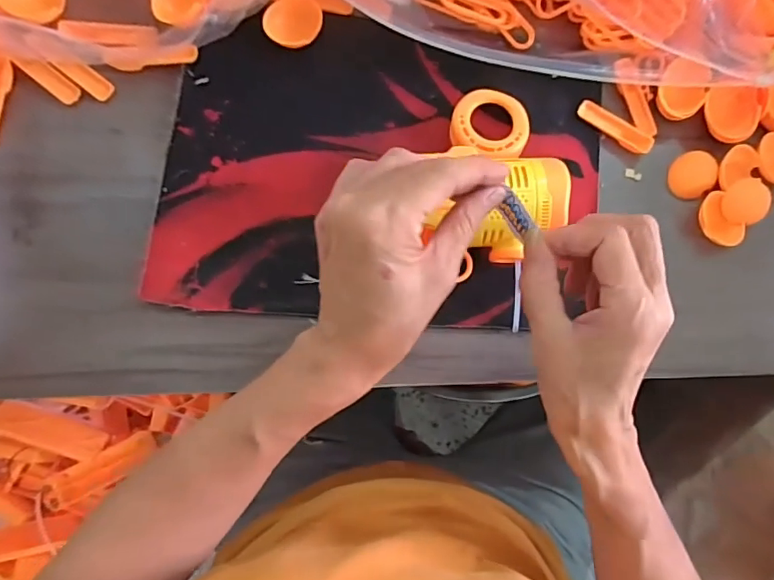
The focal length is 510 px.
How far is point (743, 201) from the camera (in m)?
0.387
